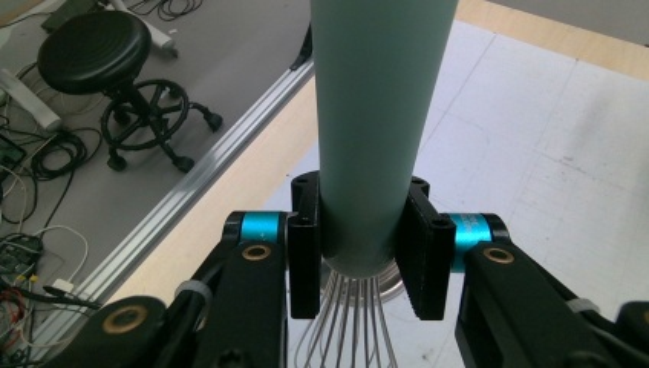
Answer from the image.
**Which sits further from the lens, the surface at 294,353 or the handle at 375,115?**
It's the surface at 294,353.

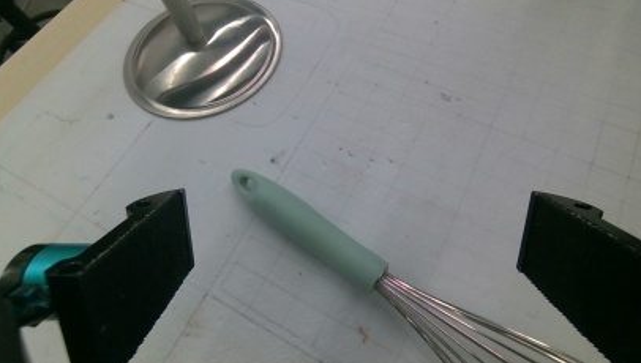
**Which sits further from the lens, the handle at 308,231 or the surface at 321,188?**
It's the surface at 321,188.

